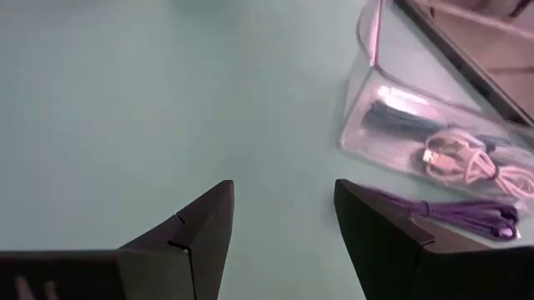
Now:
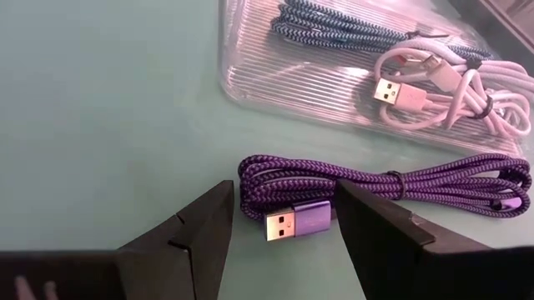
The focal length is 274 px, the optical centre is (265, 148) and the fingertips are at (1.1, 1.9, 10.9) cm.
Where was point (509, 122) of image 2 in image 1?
[519, 187]
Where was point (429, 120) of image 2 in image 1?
[455, 176]
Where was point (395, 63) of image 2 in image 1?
[438, 142]
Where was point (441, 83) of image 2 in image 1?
[463, 156]
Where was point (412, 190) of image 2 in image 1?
[435, 213]
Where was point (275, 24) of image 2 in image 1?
[367, 113]
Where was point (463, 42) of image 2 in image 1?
[494, 134]
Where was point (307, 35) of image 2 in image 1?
[385, 121]
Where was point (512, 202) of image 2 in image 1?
[506, 232]
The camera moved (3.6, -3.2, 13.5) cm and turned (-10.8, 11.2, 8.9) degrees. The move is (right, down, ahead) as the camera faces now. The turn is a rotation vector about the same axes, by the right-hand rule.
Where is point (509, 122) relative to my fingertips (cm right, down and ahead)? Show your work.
Same point in image 1: (519, 187)
Lens distortion: small
Without the rotation = (519, 187) rotated by (10.8, -11.2, -8.9) degrees = (433, 103)
Shift in x = 433 - 509 = -76 px
Pixels from centre = 433 - 265 = 168 px
Depth = (focal length · move right - pixels from centre · move ahead) / shift = (274 · 3.6 - 168 · 13.5) / (-76) = (986.4 - 2268) / (-76) = -1281.6 / (-76) = 16.9 cm
Right of the camera ≈ 15.3 cm
Down from the camera ≈ -1.6 cm
Offset = (right, down, depth) - fingertips = (15.3, -1.6, 16.9) - (1.1, 1.9, 10.9) = (14.2, -3.5, 6.0) cm
Between the fingers? no
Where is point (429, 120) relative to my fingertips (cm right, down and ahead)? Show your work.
Same point in image 1: (455, 176)
Lens distortion: small
Without the rotation = (455, 176) rotated by (10.8, -11.2, -8.9) degrees = (384, 101)
Shift in x = 384 - 429 = -45 px
Pixels from centre = 384 - 265 = 119 px
Depth = (focal length · move right - pixels from centre · move ahead) / shift = (274 · 3.6 - 119 · 13.5) / (-45) = (986.4 - 1606.5) / (-45) = -620.1 / (-45) = 13.8 cm
Right of the camera = (x - centre x) · depth / focal length = (429 - 265) · 13.8 / 274 = 8.3 cm
Down from the camera = (y - centre y) · depth / focal length = (120 - 148) · 13.8 / 274 = -1.4 cm
Offset = (right, down, depth) - fingertips = (8.3, -1.4, 13.8) - (1.1, 1.9, 10.9) = (7.2, -3.3, 2.9) cm
Between the fingers? no
